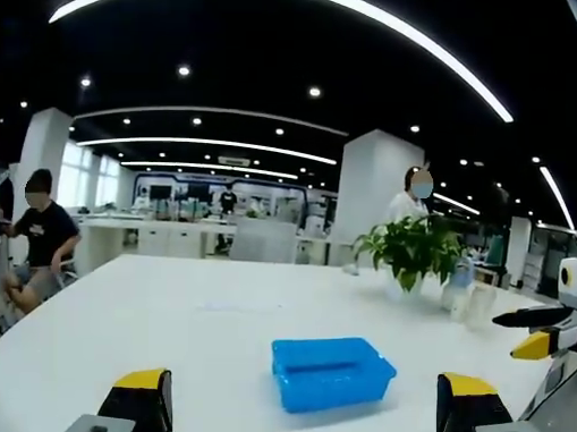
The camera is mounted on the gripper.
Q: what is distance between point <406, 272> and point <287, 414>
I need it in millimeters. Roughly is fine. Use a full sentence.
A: The actual distance between point <406, 272> and point <287, 414> is close to 646 millimeters.
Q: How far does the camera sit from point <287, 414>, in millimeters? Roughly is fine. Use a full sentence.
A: Seen from the camera, point <287, 414> lies at a depth of 226 millimeters.
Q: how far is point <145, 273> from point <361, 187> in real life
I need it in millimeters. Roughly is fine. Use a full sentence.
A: The Euclidean distance from point <361, 187> to point <145, 273> measures 3196 millimeters.
